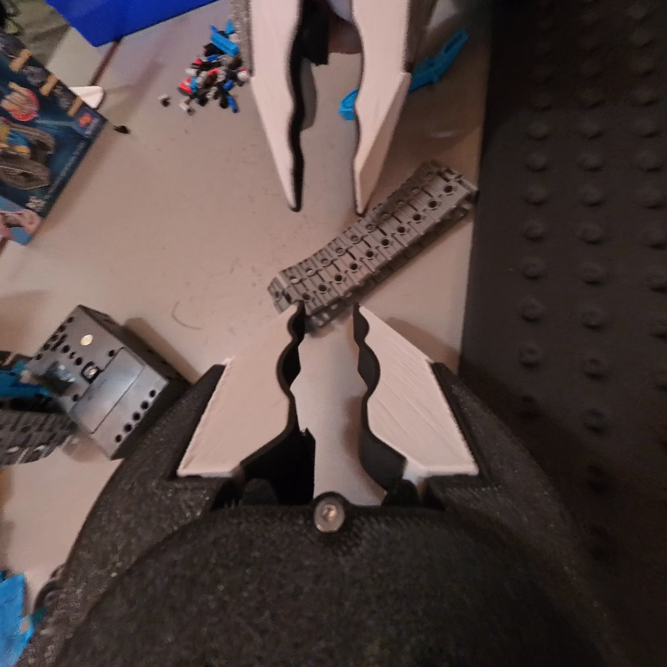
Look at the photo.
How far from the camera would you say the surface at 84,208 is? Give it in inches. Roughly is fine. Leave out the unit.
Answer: 12
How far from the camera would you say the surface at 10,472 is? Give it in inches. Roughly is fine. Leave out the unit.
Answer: 9
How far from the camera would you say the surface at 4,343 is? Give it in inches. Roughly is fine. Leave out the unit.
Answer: 11
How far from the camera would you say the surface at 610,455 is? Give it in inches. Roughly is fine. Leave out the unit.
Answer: 4
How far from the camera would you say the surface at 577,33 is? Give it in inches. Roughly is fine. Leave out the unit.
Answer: 7
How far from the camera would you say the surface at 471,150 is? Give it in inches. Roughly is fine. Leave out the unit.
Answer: 8
